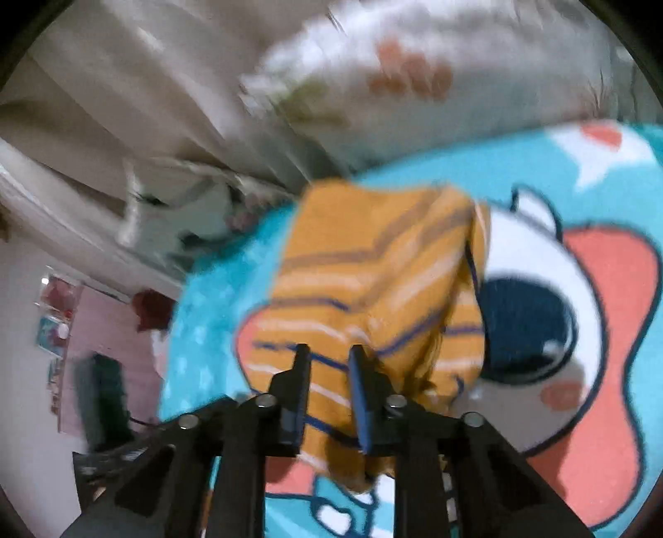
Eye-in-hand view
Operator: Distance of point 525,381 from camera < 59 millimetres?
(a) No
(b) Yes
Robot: a
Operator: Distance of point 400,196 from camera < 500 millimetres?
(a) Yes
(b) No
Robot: a
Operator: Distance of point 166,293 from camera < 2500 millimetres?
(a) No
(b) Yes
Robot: b
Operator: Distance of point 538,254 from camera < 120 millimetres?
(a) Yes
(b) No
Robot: b
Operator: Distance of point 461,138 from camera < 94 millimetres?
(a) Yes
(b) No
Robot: b
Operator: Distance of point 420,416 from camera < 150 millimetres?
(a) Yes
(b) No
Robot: a
